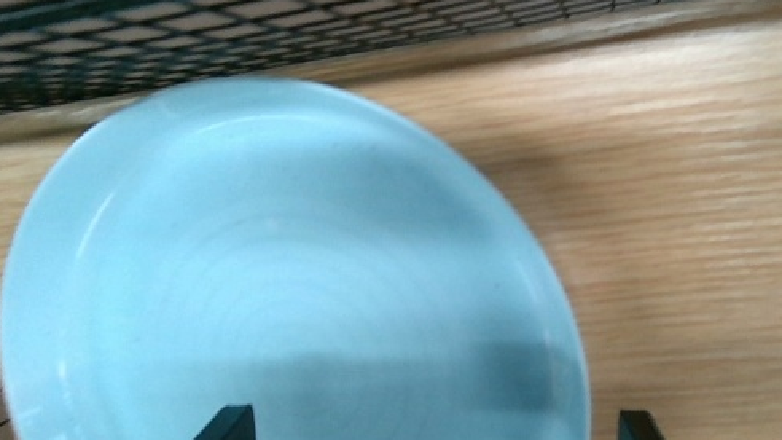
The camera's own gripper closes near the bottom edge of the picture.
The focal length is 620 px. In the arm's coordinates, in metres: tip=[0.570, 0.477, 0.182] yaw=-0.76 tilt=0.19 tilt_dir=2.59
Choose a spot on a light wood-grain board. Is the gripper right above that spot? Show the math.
Light wood-grain board: pixel (664, 142)
Spot straight below the gripper: (461, 385)
Gap right in the image ≈ 0.058 m
Gap up in the image ≈ 0.073 m
Image right, in the arm's axes = (cos(yaw), sin(yaw)) = (cos(-0.76), sin(-0.76)) = (0.725, -0.689)
Image up, in the arm's axes = (-sin(yaw), cos(yaw)) = (0.689, 0.725)
Move = gap right × image right + gap up × image up = 0.058 × (0.725, -0.689) + 0.073 × (0.689, 0.725) = (0.092, 0.013) m
Goal = tip + move = (0.570, 0.477) + (0.092, 0.013) = (0.662, 0.490) m
Distance to move = √(0.092² + 0.013²) = 0.093 m
Lined up (within 0.02 m)? 0.093 ≥ 0.02, so no
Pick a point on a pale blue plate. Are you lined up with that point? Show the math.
Pale blue plate: pixel (273, 246)
Spot straight below the gripper: (461, 385)
Gap right in the image ≈ -0.059 m
Gap up in the image ≈ 0.042 m
Image right, in the arm's axes = (cos(yaw), sin(yaw)) = (cos(-0.76), sin(-0.76)) = (0.725, -0.689)
Image up, in the arm's axes = (-sin(yaw), cos(yaw)) = (0.689, 0.725)
Move = gap right × image right + gap up × image up = -0.059 × (0.725, -0.689) + 0.042 × (0.689, 0.725) = (-0.014, 0.071) m
Goal = tip + move = (0.570, 0.477) + (-0.014, 0.071) = (0.556, 0.548) m
Distance to move = √((-0.014)² + 0.071²) = 0.072 m
Lined up (within 0.02 m)? 0.072 ≥ 0.02, so no
